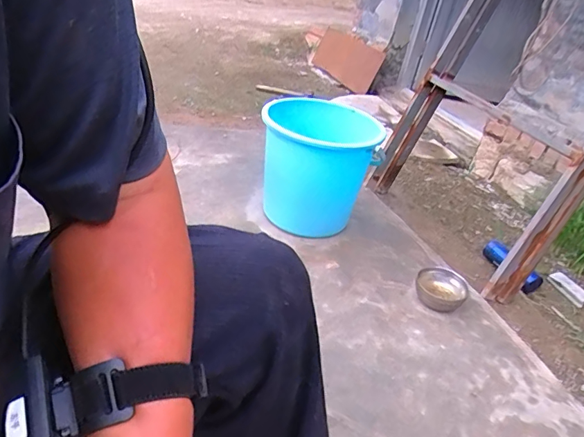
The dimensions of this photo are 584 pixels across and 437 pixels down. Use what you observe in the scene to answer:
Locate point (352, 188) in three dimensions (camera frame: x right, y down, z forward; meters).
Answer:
(0.192, -0.095, 1.453)

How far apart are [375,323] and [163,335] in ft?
2.74

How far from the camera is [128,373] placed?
0.27 meters

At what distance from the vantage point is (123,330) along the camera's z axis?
0.28m

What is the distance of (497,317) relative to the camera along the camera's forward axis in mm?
1124

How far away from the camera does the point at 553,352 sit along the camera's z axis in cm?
104.4

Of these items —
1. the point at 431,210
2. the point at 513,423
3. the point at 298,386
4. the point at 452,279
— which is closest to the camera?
the point at 298,386

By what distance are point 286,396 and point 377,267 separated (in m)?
0.84

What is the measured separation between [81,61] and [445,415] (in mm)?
873

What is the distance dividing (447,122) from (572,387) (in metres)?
1.63

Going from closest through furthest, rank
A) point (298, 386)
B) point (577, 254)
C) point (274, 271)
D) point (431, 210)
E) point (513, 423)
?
point (274, 271) < point (298, 386) < point (513, 423) < point (577, 254) < point (431, 210)

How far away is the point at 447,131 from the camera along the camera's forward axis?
2.26 m

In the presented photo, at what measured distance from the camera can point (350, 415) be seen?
0.84 m

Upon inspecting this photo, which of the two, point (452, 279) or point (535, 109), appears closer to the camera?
point (452, 279)

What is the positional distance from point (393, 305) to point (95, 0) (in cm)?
101.0

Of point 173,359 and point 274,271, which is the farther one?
point 274,271

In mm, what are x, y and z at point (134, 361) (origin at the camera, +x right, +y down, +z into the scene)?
(-94, 86, 276)

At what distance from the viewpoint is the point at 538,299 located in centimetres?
120.7

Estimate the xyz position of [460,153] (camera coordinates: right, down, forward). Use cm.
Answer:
(73.7, -28.7, 202.1)

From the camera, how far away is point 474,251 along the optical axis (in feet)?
4.62

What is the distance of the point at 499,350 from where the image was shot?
1.02m

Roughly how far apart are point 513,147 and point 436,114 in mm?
818

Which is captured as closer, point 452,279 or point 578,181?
point 578,181
